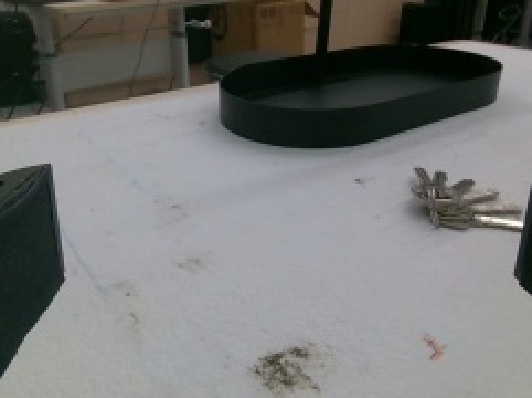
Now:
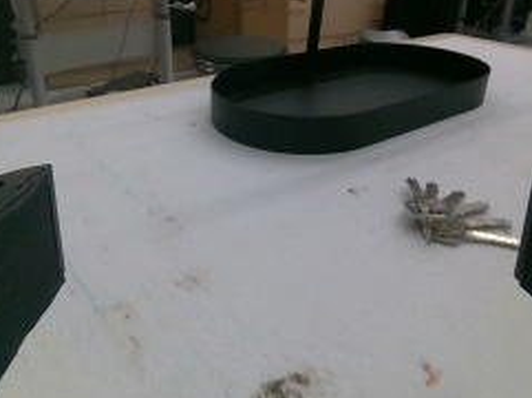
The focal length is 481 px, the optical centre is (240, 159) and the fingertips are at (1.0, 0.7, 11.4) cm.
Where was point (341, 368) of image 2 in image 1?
[342, 342]
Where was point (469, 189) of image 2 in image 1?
[478, 177]
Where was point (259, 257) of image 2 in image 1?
[263, 241]
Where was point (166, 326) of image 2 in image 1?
[167, 303]
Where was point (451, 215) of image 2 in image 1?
[459, 201]
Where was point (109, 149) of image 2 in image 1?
[118, 145]
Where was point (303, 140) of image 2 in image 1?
[311, 134]
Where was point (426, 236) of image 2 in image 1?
[433, 220]
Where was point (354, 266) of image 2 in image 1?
[359, 248]
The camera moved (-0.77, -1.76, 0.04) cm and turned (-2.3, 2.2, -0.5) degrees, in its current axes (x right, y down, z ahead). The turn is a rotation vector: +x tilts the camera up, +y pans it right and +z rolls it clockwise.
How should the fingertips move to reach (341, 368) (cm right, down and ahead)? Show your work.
In image 1: (342, 342)
Lens distortion: small
With the camera's turn undone = (342, 342) rotated by (2.3, -2.2, 0.5) degrees = (320, 320)
Shift in y = 320 - 368 = -48 px
Pixels from centre = 320 - 159 = 161 px
Depth = (focal length × move down - pixels from centre × move ahead) / shift = (481 × (-1.76) - 161 × 0.04) / (-48) = (-846.56 - 6.44) / (-48) = -853 / (-48) = 17.8 cm
Right of the camera = (x - centre x) × depth / focal length = (341 - 240) × 17.8 / 481 = 3.7 cm
Down from the camera = (y - centre y) × depth / focal length = (368 - 159) × 17.8 / 481 = 7.7 cm
Offset = (right, down, depth) - fingertips = (3.7, 7.7, 17.8) - (1.0, 0.7, 11.4) = (2.7, 7.0, 6.4) cm
Between the fingers? no
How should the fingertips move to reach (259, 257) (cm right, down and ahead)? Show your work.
In image 1: (263, 241)
Lens distortion: small
With the camera's turn undone = (263, 241) rotated by (2.3, -2.2, 0.5) degrees = (244, 221)
Shift in y = 221 - 257 = -36 px
Pixels from centre = 221 - 159 = 62 px
Depth = (focal length × move down - pixels from centre × move ahead) / shift = (481 × (-1.76) - 62 × 0.04) / (-36) = (-846.56 - 2.48) / (-36) = -849.04 / (-36) = 23.6 cm
Right of the camera = (x - centre x) × depth / focal length = (259 - 240) × 23.6 / 481 = 0.9 cm
Down from the camera = (y - centre y) × depth / focal length = (257 - 159) × 23.6 / 481 = 4.8 cm
Offset = (right, down, depth) - fingertips = (0.9, 4.8, 23.6) - (1.0, 0.7, 11.4) = (-0.1, 4.1, 12.2) cm
Between the fingers? no
